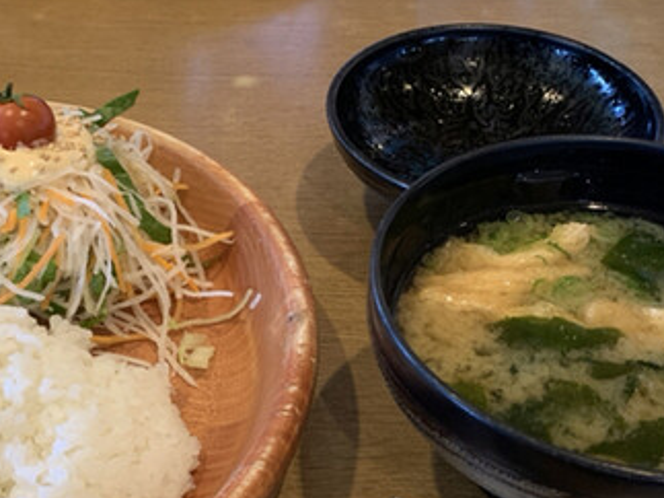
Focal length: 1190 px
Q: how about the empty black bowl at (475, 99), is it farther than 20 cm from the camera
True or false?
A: True
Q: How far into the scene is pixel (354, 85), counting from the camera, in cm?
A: 47.4 cm
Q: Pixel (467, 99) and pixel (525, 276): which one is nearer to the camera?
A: Pixel (525, 276)
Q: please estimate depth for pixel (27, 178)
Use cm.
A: 45.8 cm
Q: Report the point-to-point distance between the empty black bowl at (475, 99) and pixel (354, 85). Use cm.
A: 5.2 cm
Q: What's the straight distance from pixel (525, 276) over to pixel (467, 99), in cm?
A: 13.8 cm
